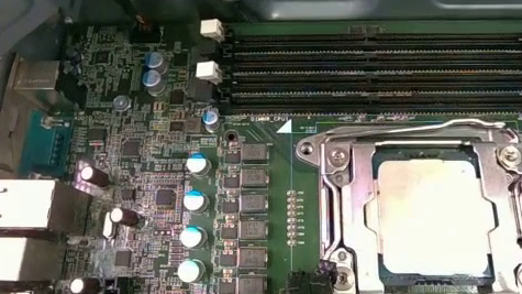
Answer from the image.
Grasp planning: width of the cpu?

About 4.8 centimetres.

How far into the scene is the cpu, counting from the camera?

About 16.7 centimetres.

